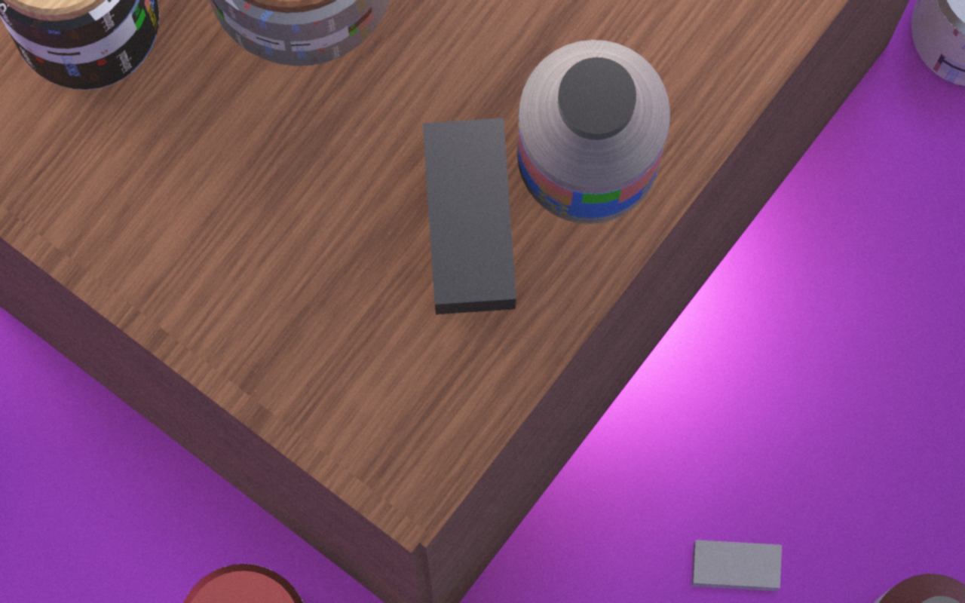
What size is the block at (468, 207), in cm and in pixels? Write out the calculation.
Actual size ~ 7.7 cm
Endpoints: (463, 121), (476, 311)
Size in pixels = sqrt((476 - 463)**2 + (311 - 121)**2) = 190 px
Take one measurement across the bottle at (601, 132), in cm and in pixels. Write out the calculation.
Actual size ~ 5.8 cm
Endpoints: (518, 126), (666, 137)
Size in pixels = sqrt((666 - 518)**2 + (137 - 126)**2) = 148 px
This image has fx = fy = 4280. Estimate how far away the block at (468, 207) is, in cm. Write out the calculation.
Distance = focal length * actual size / size in pixels = 4280 * 7.7 / 190 = 173.5 cm
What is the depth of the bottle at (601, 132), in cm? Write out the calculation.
Distance = focal length * actual size / size in pixels = 4280 * 5.8 / 148 = 167.7 cm
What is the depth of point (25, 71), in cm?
176.8
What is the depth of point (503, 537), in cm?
221.1
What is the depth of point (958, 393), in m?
2.28
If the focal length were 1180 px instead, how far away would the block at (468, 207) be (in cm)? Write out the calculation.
Distance = focal length * actual size / size in pixels = 1180 * 7.7 / 190 = 47.8 cm
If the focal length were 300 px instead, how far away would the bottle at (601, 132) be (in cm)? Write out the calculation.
Distance = focal length * actual size / size in pixels = 300 * 5.8 / 148 = 11.8 cm
